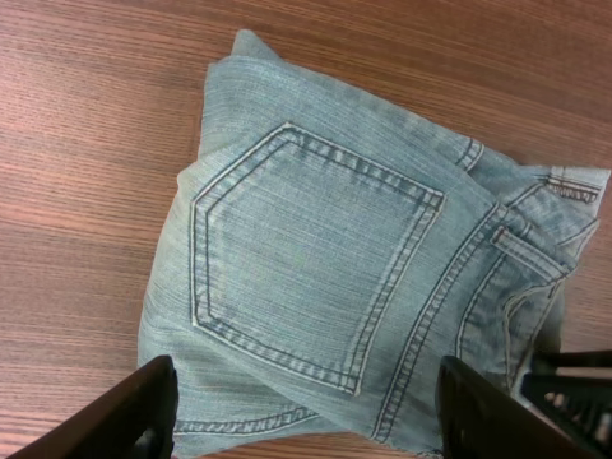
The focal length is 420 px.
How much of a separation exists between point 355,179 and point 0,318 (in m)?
0.240

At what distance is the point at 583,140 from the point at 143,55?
12.34 inches

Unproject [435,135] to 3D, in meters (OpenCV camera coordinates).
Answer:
(0.089, -0.065, 0.285)

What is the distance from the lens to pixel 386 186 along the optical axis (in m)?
0.281

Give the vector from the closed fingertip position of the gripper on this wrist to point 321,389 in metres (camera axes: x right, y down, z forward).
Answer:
(0.011, 0.077, 0.191)

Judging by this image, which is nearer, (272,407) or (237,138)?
(237,138)

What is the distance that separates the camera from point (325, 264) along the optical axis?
11.11 inches

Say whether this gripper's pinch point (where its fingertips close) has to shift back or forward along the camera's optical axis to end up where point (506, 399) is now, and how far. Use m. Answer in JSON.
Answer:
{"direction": "back", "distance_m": 0.024}

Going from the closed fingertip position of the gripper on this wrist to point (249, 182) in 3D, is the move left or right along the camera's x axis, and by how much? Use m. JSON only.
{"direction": "left", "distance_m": 0.037}

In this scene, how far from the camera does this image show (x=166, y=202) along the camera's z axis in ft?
0.865

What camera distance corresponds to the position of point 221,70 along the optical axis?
258 mm

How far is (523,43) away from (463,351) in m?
0.224

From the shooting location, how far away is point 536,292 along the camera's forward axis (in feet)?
1.012

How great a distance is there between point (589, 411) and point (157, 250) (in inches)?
10.86

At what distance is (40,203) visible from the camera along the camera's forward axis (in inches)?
9.93

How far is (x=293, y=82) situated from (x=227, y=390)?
0.208 m

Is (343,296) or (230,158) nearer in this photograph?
(230,158)

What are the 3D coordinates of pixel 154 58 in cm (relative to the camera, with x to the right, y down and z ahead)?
(-9.2, -10.5, 25.3)

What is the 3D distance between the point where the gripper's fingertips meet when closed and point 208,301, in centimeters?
18.6

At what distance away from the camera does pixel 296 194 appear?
0.895ft

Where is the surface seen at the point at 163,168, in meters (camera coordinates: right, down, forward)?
(-0.089, -0.038, 0.261)

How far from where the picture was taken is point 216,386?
0.907 feet

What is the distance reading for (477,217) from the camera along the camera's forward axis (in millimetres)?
293

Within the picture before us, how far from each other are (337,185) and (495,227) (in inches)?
4.74

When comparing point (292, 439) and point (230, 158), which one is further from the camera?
point (292, 439)
